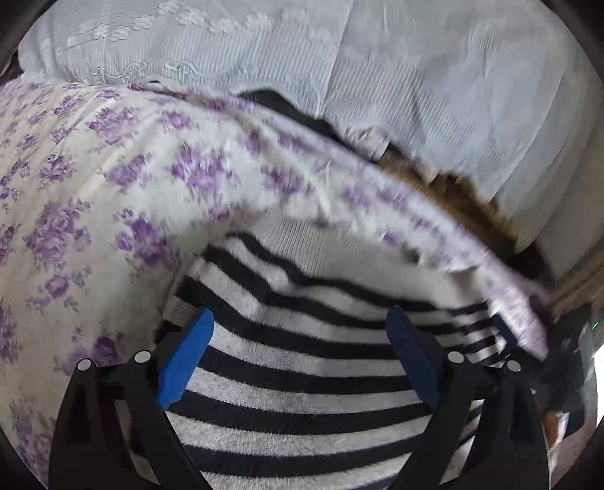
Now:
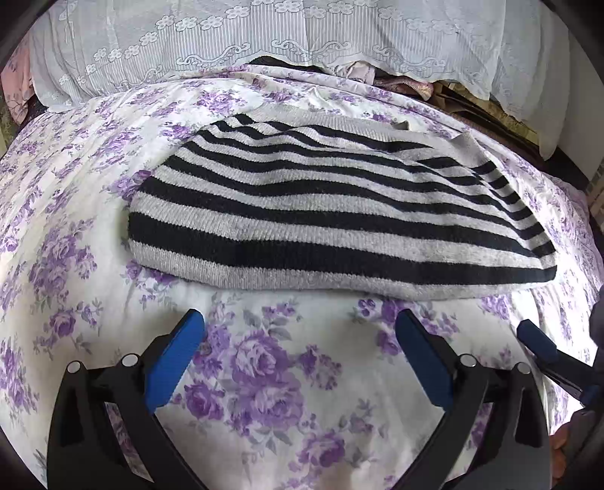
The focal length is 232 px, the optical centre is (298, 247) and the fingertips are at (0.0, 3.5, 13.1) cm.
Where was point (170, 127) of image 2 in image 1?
[130, 225]
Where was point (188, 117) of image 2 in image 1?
[157, 201]
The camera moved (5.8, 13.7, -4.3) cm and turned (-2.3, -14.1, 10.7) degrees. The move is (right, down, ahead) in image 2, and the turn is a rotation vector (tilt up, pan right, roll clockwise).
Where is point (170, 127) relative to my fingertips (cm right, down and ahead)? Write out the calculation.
Match in image 1: (130, 225)
Lens distortion: too large to triangulate
Estimated depth ≈ 21.3 cm
Right of the camera ≈ -14.9 cm
Down from the camera ≈ -14.1 cm
Offset = (right, down, depth) − fingertips = (-14.9, -14.1, 21.3) − (0.0, 3.5, 13.1) = (-14.9, -17.6, 8.2) cm
Between the fingers? no
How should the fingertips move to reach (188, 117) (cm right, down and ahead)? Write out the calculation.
Match in image 1: (157, 201)
Lens distortion: too large to triangulate
Estimated depth ≈ 23.3 cm
Right of the camera ≈ -13.7 cm
Down from the camera ≈ -16.3 cm
Offset = (right, down, depth) − fingertips = (-13.7, -16.3, 23.3) − (0.0, 3.5, 13.1) = (-13.7, -19.8, 10.2) cm
Between the fingers? no
